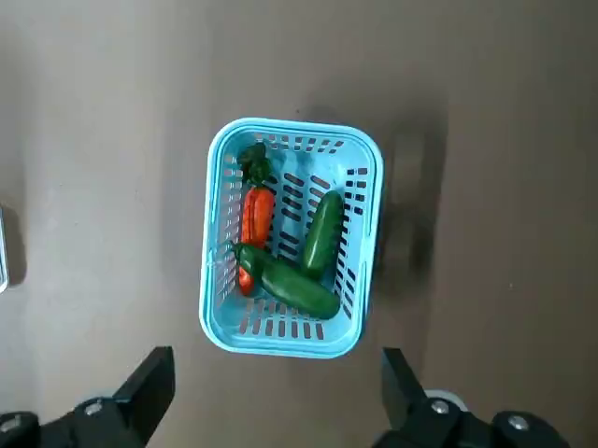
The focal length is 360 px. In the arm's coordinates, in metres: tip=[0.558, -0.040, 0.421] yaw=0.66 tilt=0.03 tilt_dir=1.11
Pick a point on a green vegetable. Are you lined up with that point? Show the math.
Green vegetable: at (297, 291)
Going straight down, the gripper lands at: (289, 232)
Offset right in the image: about 0.011 m
Offset up in the image: about -0.072 m
Image right, in the arm's axes = (cos(yaw), sin(yaw)) = (cos(0.66), sin(0.66)) = (0.790, 0.613)
Image up, in the arm's axes = (-sin(yaw), cos(yaw)) = (-0.613, 0.790)
Move = offset right * image right + offset up * image up = 0.011 * (0.790, 0.613) + (-0.072) * (-0.613, 0.790) = (0.053, -0.050) m
Target = tip + move = (0.558, -0.040) + (0.053, -0.050) = (0.611, -0.090) m
Length of the move = sqrt(0.053^2 + (-0.050)^2) = 0.073 m
Lined up (within 0.02 m)? 0.073 >= 0.02, so no
